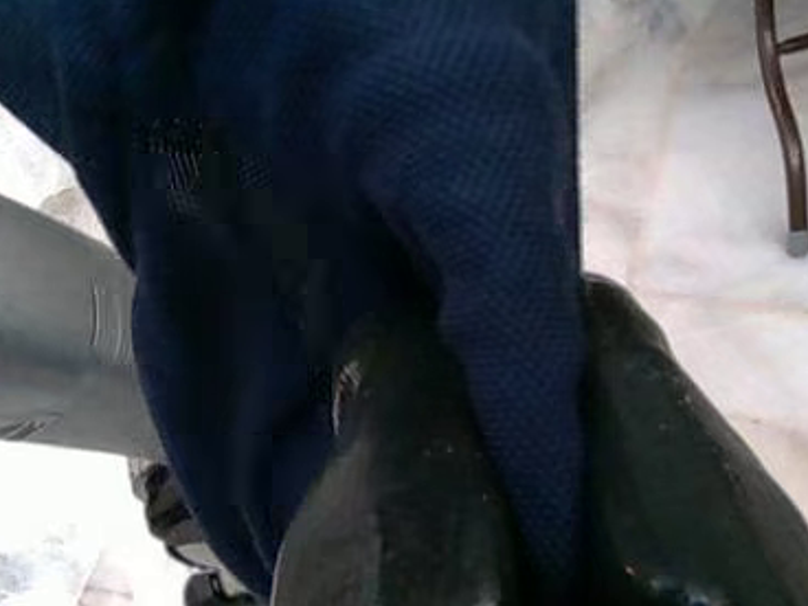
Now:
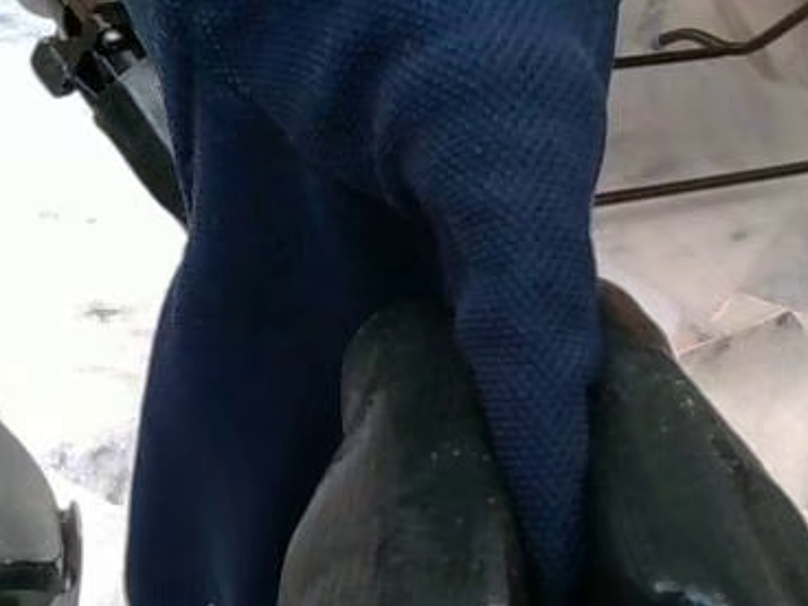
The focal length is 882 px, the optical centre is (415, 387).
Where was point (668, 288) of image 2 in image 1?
out of view
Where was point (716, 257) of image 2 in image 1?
out of view
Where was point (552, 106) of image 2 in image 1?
on the gripper
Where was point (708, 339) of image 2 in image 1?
out of view
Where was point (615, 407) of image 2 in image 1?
on the gripper
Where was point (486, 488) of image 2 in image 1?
on the gripper
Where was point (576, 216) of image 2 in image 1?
on the gripper
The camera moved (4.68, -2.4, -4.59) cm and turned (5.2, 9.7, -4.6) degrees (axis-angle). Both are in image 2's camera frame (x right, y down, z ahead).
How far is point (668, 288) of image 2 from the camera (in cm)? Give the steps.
Same point in image 1: out of view, so can't triangulate
Depth ≈ 115.1 cm
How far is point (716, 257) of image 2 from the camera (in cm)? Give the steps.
Same point in image 1: out of view, so can't triangulate
Depth ≈ 119.5 cm
